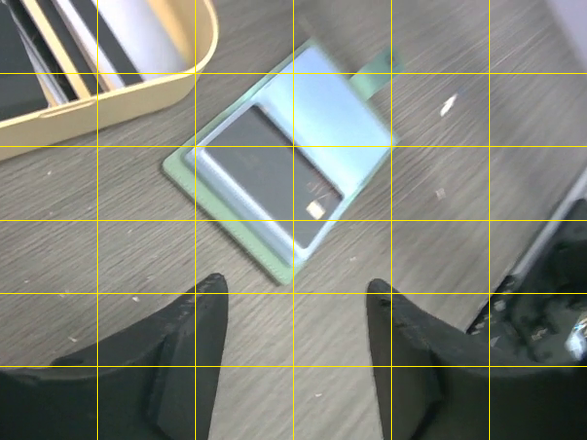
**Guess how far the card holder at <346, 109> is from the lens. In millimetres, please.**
About 313 millimetres

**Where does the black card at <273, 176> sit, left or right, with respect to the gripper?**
Left

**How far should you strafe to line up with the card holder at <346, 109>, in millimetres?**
35 millimetres right

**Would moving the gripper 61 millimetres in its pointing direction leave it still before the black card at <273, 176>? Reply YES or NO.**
YES

